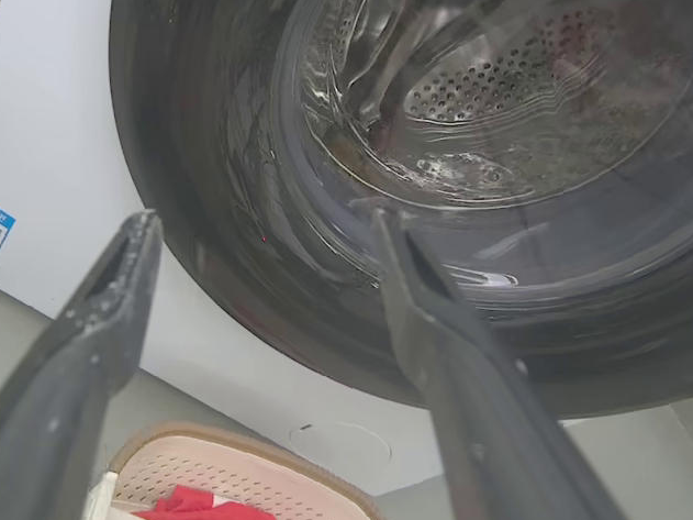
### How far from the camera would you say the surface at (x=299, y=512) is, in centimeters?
57.0

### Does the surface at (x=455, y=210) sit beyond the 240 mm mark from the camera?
Yes.

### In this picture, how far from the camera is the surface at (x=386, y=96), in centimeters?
41.2

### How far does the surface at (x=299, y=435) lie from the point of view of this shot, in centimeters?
65.0

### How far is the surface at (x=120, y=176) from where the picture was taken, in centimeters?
41.7

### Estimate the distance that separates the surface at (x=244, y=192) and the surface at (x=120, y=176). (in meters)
0.112

